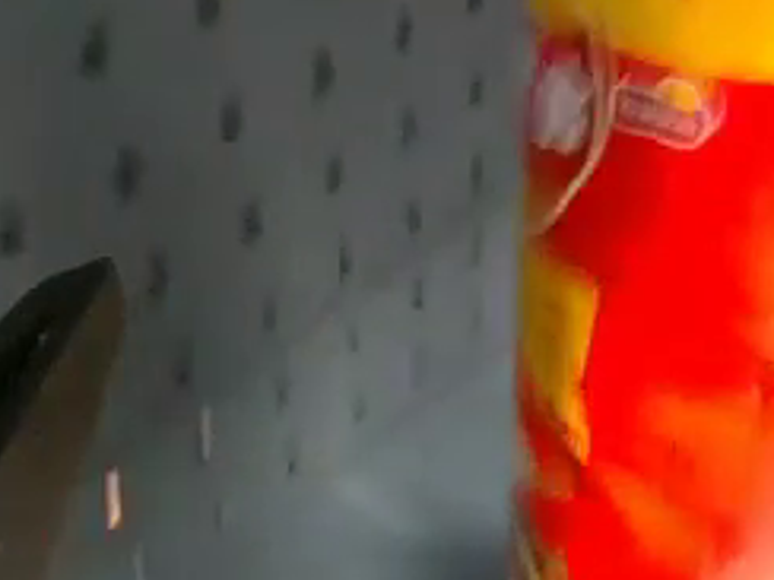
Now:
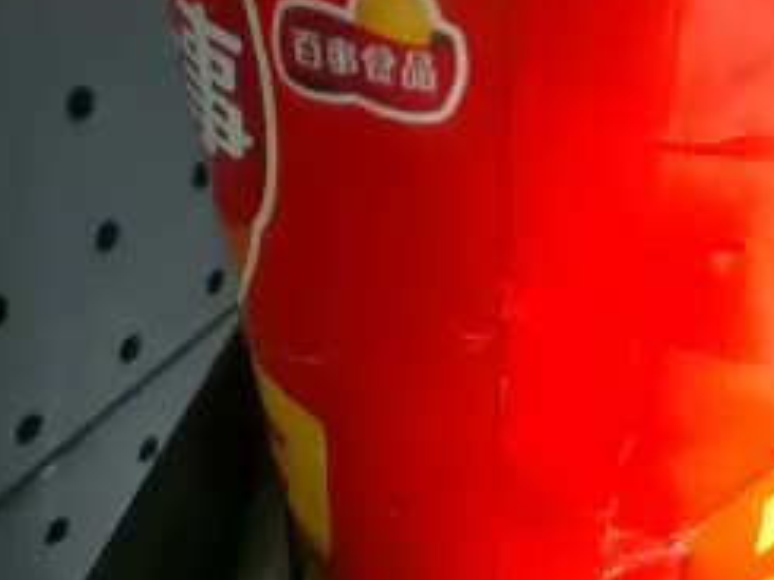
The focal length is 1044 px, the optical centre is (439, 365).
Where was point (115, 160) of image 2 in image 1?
[420, 77]
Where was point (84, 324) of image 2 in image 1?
[386, 195]
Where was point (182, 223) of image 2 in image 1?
[458, 129]
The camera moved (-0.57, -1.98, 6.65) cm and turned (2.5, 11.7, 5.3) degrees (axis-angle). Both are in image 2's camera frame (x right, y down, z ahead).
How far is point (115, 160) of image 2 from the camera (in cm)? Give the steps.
Same point in image 1: (420, 77)
Lens distortion: small
With the camera's turn undone = (420, 77) rotated by (-2.5, -11.7, -5.3) degrees = (179, 131)
Disparity in x = 179 − 115 = 64 px
Pixels from centre = 179 − 439 = -260 px
Depth = (focal length × move right − pixels from centre × move ahead) ÷ disparity = (1044 × (-0.57) − (-260) × 6.65) ÷ 64 = (-595.08 − (-1729)) ÷ 64 = 1133.92 ÷ 64 = 17.7 cm
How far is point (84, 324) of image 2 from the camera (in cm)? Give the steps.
Same point in image 1: (386, 195)
Lens distortion: small
With the camera's turn undone = (386, 195) rotated by (-2.5, -11.7, -5.3) degrees = (154, 252)
Disparity in y = 252 − 324 = -72 px
Pixels from centre = 252 − 365 = -113 px
Depth = (focal length × move down − pixels from centre × move ahead) ÷ disparity = (1044 × (-1.98) − (-113) × 6.65) ÷ (-72) = (-2067.12 − (-751.45)) ÷ (-72) = -1315.67 ÷ (-72) = 18.3 cm
